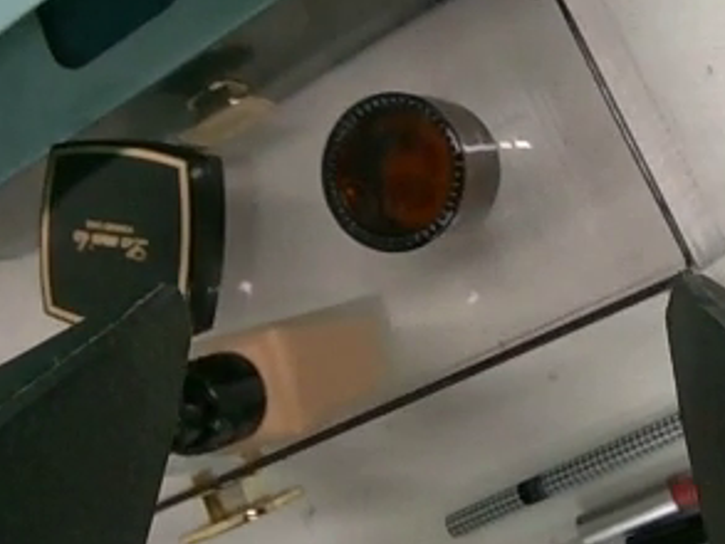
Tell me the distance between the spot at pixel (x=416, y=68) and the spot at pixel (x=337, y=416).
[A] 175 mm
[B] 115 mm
A
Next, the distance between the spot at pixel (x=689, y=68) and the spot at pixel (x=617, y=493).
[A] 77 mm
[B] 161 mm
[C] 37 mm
B
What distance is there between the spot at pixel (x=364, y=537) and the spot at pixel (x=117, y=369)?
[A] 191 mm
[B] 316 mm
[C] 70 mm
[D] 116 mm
B
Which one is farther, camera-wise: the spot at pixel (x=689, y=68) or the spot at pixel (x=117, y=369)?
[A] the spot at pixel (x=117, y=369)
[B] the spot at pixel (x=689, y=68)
B
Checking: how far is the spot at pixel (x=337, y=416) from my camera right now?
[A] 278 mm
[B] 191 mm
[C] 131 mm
A
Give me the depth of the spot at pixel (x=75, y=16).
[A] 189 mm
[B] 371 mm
B
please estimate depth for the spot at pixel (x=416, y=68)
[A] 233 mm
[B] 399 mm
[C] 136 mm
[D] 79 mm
B
